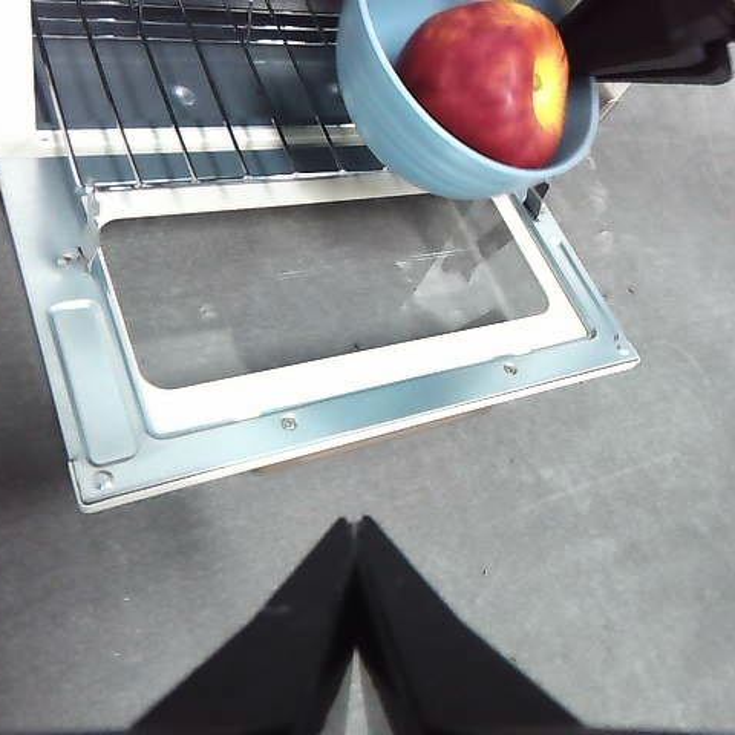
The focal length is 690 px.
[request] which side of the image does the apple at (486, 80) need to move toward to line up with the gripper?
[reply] left
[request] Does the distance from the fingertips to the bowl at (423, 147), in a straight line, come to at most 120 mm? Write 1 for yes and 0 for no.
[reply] 0
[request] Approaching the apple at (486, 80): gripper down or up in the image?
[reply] up
